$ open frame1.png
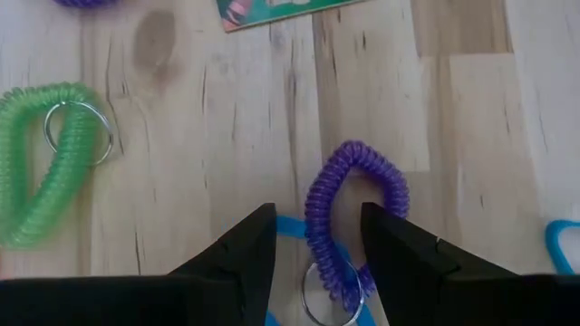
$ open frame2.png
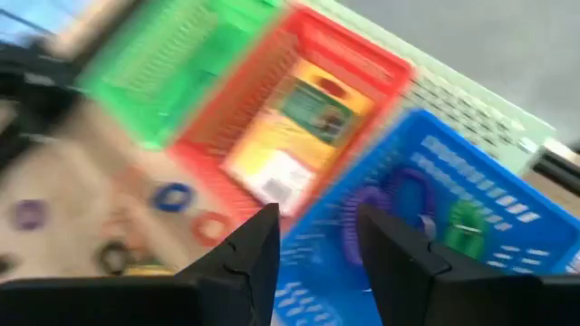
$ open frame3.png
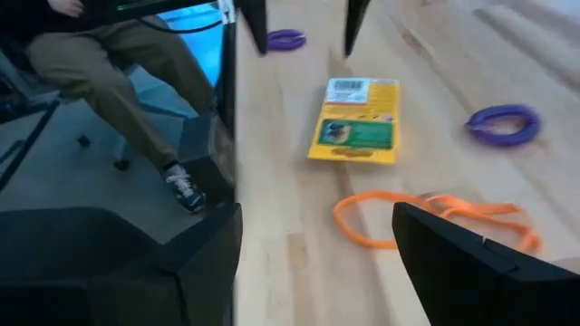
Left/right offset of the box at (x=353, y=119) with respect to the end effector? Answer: 0.041 m right
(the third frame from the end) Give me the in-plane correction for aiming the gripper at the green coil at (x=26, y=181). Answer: 0.112 m left, then 0.011 m up
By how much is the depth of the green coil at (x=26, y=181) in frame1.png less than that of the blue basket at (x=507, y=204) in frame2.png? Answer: 0.063 m
